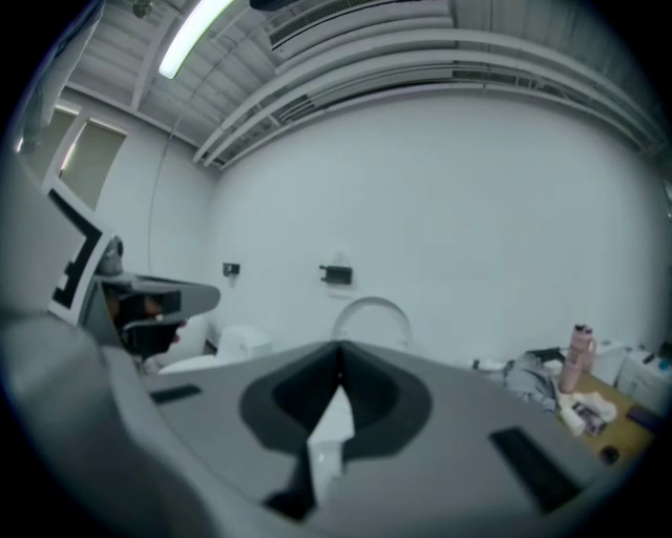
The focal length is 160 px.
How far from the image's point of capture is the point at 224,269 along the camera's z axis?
1.333 meters

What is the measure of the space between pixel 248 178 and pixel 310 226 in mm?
1217

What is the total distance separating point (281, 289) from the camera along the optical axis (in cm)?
109.8

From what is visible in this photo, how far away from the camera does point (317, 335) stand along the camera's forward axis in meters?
0.937

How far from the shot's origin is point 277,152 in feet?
4.501

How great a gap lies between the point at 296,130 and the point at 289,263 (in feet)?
4.553

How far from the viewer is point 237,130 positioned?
1.221 metres

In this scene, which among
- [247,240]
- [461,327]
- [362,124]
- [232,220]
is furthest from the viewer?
[232,220]

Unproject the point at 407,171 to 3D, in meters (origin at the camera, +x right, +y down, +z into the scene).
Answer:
(0.397, -0.550, 0.827)

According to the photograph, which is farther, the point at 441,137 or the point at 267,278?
the point at 267,278

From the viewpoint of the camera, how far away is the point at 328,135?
3.681 ft

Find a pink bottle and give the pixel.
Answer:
(578, 357)

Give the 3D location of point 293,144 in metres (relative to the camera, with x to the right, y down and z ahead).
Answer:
(-0.465, -1.158, 1.287)

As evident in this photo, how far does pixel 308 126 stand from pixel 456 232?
1.602 meters

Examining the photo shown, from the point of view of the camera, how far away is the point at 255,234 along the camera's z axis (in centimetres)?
130.6

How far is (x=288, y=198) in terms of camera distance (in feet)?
3.902

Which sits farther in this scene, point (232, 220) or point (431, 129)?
point (232, 220)

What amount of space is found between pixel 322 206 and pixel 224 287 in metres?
1.365
